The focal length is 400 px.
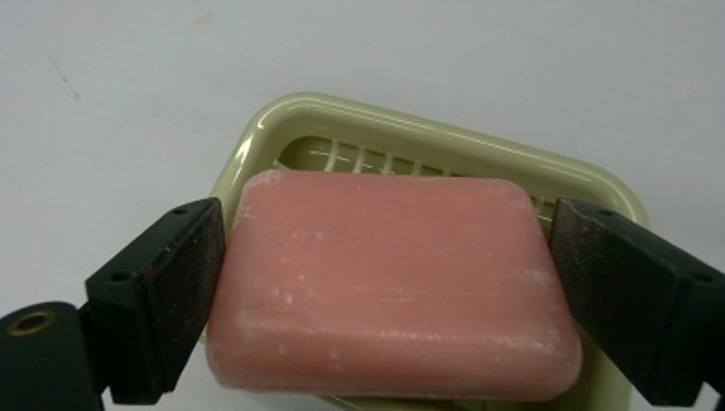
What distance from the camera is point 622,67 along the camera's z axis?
0.547 ft

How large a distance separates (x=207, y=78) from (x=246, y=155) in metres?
0.077

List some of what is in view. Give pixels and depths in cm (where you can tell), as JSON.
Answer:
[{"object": "pale green soap dish", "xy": [312, 113], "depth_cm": 13.2}, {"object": "pink soap bar", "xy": [390, 282]}]

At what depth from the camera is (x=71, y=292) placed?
0.483 ft

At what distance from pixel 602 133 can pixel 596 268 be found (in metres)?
0.097

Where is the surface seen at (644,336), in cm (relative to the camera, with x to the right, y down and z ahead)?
(4.8, 2.2, 6.9)

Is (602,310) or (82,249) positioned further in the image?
(82,249)

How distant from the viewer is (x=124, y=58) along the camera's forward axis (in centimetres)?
19.1

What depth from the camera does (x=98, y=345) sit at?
0.062 m

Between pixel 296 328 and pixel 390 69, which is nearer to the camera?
pixel 296 328

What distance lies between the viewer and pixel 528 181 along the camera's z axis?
12.2cm

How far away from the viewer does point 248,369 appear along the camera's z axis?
2.82 inches

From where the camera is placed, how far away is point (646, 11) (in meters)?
0.177

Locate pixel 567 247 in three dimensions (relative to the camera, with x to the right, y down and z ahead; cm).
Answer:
(4.5, 0.9, 8.9)

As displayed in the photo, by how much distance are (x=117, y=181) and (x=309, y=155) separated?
8.6 centimetres

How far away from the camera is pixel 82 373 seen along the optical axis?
5.1cm

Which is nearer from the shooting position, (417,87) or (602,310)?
(602,310)

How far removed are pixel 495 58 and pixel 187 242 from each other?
0.151m
